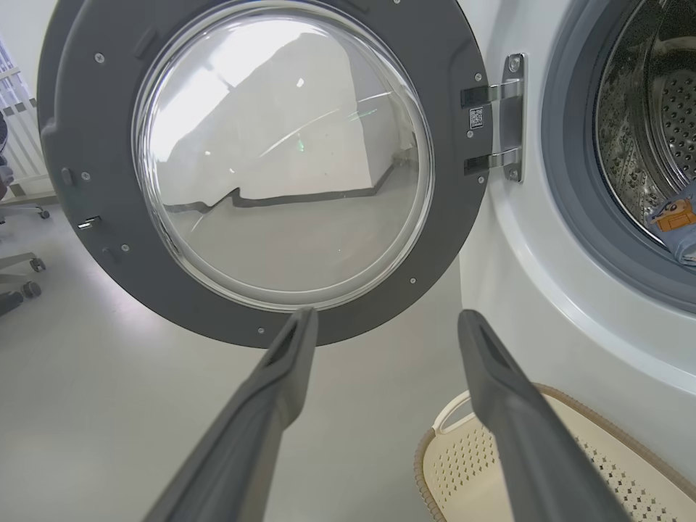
**Question:** Tell me the distance from the camera to the point at (x=259, y=95).
**Answer:** 32.3cm

**Question:** Is it the case that the point at (x=614, y=276) is closer to the camera than the point at (x=587, y=380)? (Y/N)
**Answer:** Y

**Question:** Tell me how far into the scene the point at (x=409, y=112) sits, measured from the camera.
**Answer:** 34.8cm

**Question:** Calculate the distance from the point at (x=494, y=145) to the point at (x=388, y=211).
**Answer:** 14.9cm

**Question:** Would you say the point at (x=565, y=345) lies more than 85cm from where the camera is? (Y/N)
**Answer:** N

**Question:** Camera-to-point at (x=388, y=211) range?
**Answer:** 38.9cm

**Question:** Can you tell how far the point at (x=494, y=145) is from the camera?
**Answer:** 39.4cm

